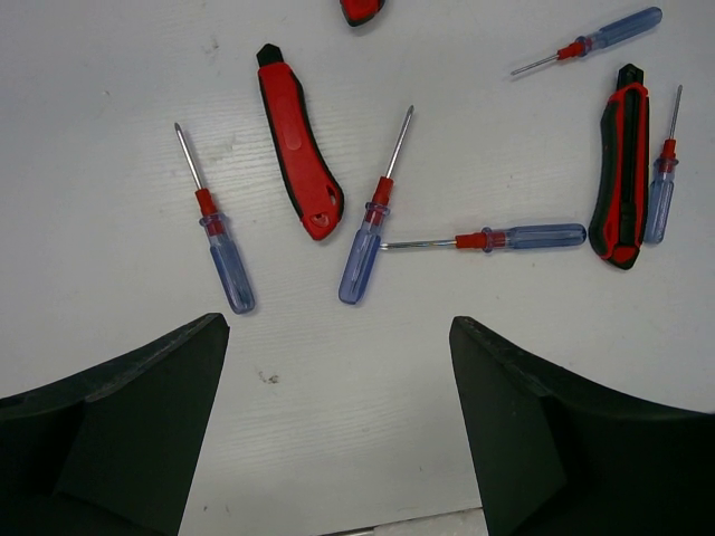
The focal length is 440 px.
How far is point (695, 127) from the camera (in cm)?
35.2
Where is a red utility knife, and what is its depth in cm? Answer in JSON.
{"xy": [299, 156], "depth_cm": 33.0}
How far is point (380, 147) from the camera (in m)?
0.350
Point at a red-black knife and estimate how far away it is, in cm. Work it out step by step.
Location: (620, 168)
Opposite edges: (613, 263), (635, 67)
Size in pixels = √((635 - 613)² + (263 - 67)²) = 197 px
Real size ≈ 15.6 cm
Depth = focal length × real size / size in pixels = 440 × 15.6 / 197 = 34.8 cm
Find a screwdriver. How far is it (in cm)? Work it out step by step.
Location: (661, 184)
Opposite edges: (652, 243), (679, 85)
Size in pixels = √((679 - 652)² + (243 - 85)²) = 160 px
Real size ≈ 13.0 cm
Depth = focal length × real size / size in pixels = 440 × 13.0 / 160 = 35.8 cm
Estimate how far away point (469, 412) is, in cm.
12.5
